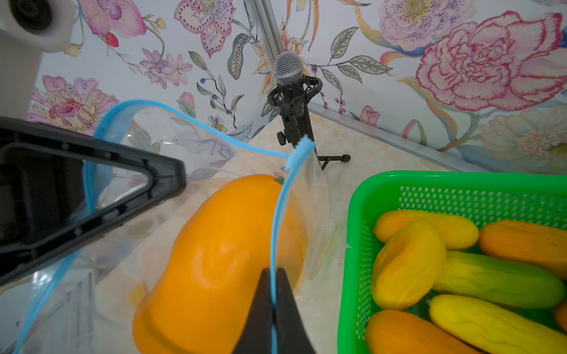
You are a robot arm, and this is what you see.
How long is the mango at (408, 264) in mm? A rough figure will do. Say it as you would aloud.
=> one hundred seven millimetres
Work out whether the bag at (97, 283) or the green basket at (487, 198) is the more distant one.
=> the bag
